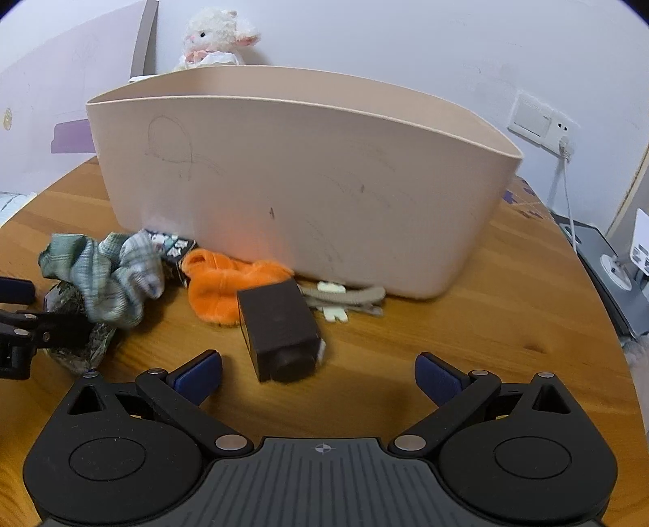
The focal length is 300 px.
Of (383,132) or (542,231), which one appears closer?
(383,132)

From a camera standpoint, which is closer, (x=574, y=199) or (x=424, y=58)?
(x=424, y=58)

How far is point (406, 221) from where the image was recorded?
15.5 centimetres

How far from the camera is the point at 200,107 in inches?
4.74

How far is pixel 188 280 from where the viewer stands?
184 millimetres

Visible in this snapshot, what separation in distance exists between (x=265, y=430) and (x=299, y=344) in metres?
0.047

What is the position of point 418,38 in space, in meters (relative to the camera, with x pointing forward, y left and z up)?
(0.397, -0.175, 0.450)

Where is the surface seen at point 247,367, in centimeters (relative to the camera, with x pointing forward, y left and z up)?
(15.9, 4.1, -4.5)

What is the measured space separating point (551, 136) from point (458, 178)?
56.9 cm

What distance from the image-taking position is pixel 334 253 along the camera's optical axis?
0.179 m

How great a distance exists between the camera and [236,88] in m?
0.281

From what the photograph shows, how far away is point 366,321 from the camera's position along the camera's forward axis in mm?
193

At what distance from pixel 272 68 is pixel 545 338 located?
0.375 metres

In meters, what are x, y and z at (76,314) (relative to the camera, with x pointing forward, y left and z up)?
(0.126, 0.136, -0.016)

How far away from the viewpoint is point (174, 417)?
64 millimetres

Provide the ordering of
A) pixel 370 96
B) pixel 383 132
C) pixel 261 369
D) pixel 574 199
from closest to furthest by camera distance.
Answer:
pixel 383 132, pixel 261 369, pixel 370 96, pixel 574 199

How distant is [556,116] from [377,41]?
388mm

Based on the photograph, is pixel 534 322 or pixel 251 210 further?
pixel 534 322

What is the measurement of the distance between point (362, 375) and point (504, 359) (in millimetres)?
108

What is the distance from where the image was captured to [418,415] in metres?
0.150

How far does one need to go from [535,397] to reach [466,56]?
23.51 inches

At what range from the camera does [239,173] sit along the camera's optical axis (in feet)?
0.481

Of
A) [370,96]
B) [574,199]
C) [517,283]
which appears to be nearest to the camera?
[517,283]
